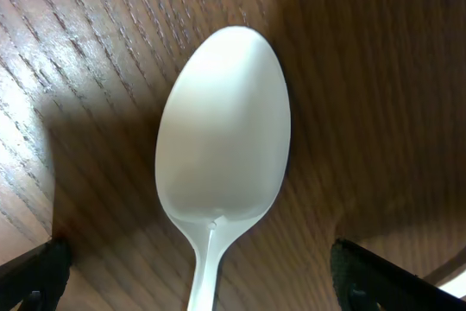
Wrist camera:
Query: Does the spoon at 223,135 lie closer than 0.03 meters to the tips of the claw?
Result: No.
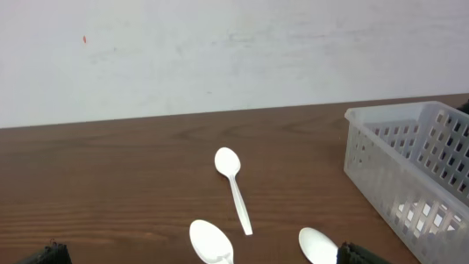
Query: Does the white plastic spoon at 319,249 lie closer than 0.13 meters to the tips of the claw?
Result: No.
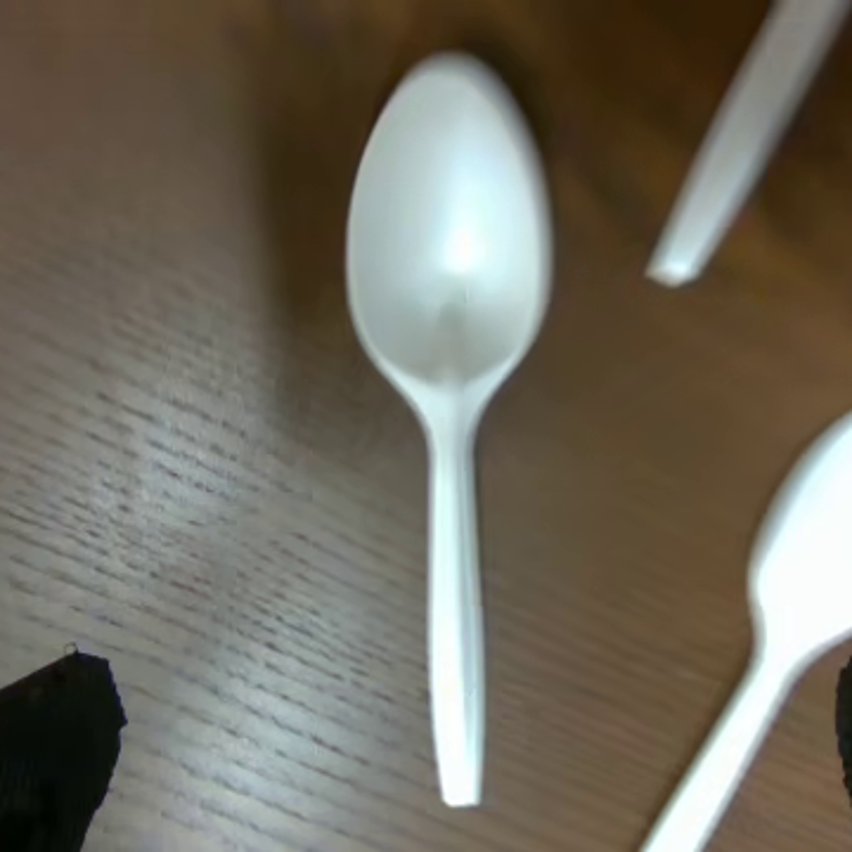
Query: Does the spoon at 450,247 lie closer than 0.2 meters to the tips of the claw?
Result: Yes.
